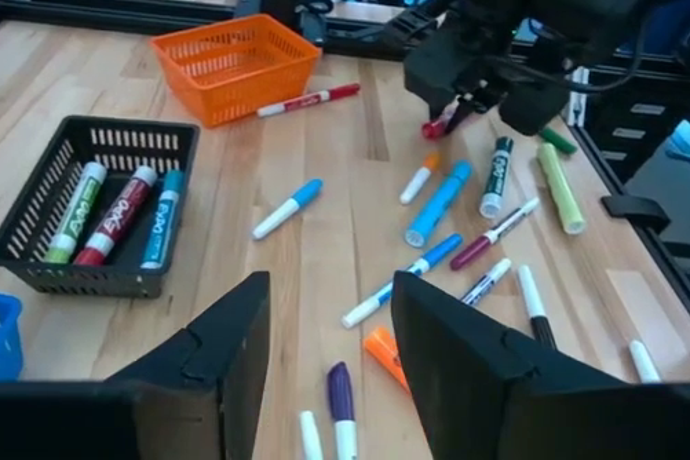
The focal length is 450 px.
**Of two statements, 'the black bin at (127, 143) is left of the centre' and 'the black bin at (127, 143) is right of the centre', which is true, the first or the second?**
The first

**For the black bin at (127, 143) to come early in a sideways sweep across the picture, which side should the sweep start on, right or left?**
Left

